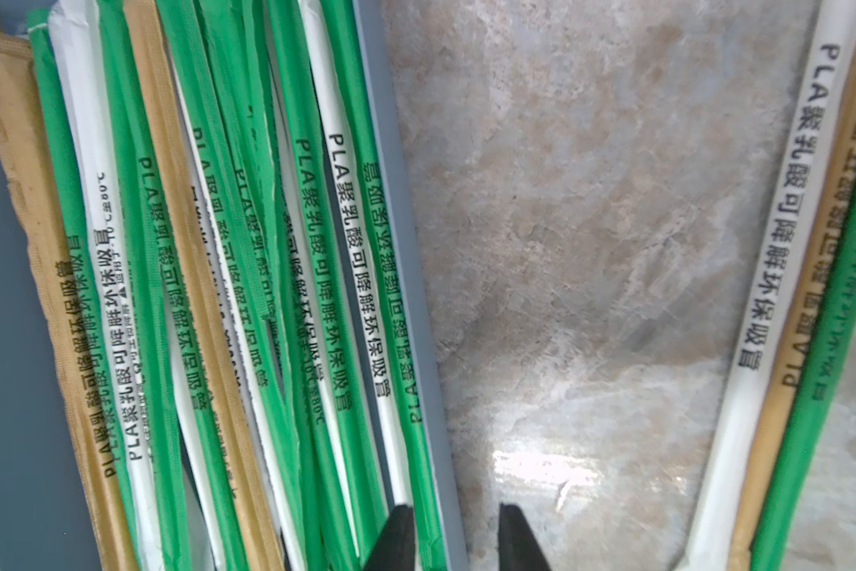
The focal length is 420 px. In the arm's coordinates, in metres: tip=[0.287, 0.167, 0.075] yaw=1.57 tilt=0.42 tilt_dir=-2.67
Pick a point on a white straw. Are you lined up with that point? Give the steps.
White straw: pixel (792, 208)
Where the gripper would land: (509, 420)
Offset right in the image: about 0.085 m
Offset up in the image: about 0.071 m
Image right, in the arm's axes = (cos(yaw), sin(yaw)) = (cos(1.57), sin(1.57)) = (0.001, 1.000)
Image up, in the arm's axes = (-sin(yaw), cos(yaw)) = (-1.000, 0.001)
Move = offset right * image right + offset up * image up = 0.085 * (0.001, 1.000) + 0.071 * (-1.000, 0.001) = (-0.071, 0.085) m
Target = tip + move = (0.287, 0.167) + (-0.071, 0.085) = (0.216, 0.252) m
Length of the move = sqrt((-0.071)^2 + 0.085^2) = 0.111 m
Lined up (within 0.02 m)? 0.111 >= 0.02, so no
